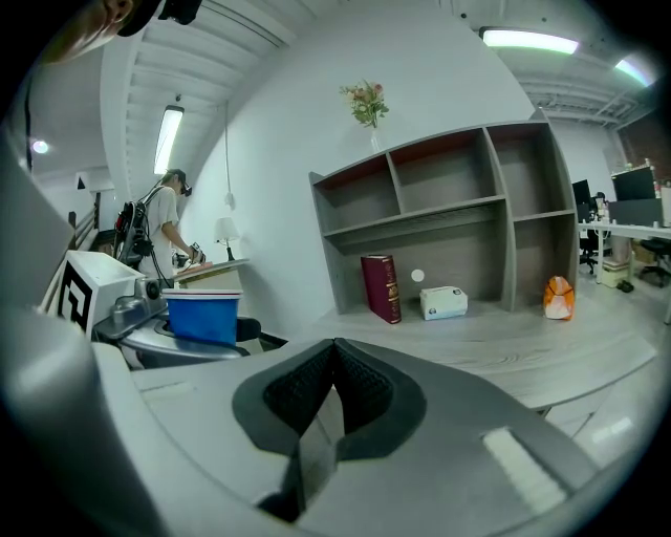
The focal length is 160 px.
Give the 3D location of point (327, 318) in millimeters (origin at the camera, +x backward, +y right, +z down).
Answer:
(-655, -38, 227)

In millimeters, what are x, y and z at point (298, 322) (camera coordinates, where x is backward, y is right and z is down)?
(-1052, -267, 401)

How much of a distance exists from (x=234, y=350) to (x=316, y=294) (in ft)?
2.717

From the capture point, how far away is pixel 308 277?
0.910 meters

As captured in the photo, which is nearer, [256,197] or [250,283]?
[256,197]

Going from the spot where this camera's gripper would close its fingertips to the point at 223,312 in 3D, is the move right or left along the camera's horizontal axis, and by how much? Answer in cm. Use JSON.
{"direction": "left", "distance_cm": 8.2}

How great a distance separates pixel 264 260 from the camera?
43.76 inches

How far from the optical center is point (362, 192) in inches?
25.11

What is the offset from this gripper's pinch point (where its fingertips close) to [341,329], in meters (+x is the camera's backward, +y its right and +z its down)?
(-0.435, 0.023, 0.179)

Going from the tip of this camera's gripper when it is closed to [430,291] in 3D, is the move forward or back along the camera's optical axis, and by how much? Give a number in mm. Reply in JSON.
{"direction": "forward", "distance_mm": 377}

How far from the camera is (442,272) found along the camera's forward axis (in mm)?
539

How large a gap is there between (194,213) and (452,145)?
10.037ft

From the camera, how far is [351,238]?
69.9cm

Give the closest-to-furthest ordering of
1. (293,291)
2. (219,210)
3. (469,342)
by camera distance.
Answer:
(469,342)
(293,291)
(219,210)

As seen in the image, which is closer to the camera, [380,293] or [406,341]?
[406,341]

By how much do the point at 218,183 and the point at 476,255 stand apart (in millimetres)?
2129

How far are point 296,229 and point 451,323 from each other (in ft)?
2.783

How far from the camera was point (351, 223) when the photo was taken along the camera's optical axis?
693mm

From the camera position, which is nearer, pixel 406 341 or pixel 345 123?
pixel 406 341

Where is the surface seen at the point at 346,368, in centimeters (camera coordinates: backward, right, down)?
(-8.6, 0.6, 6.3)

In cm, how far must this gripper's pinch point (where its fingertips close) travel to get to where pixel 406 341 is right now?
38.8

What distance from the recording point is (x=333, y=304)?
0.858 meters

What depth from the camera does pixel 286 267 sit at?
99.4cm

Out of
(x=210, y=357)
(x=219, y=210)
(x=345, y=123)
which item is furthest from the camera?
(x=219, y=210)

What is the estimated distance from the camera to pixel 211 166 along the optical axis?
1.410 m

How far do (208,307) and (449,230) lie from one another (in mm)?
661

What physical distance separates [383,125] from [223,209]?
1.551 metres
